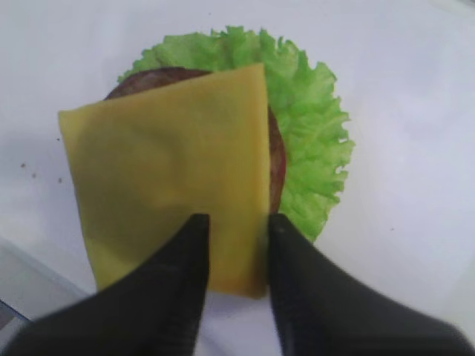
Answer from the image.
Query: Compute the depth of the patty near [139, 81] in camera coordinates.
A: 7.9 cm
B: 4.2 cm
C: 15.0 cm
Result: C
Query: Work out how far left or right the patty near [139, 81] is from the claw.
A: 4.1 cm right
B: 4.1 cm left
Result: B
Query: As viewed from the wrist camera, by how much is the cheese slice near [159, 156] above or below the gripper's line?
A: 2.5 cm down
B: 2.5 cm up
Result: B
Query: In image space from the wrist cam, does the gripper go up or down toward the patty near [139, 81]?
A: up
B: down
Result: A
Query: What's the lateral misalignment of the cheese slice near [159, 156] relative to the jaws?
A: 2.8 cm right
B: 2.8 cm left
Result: B
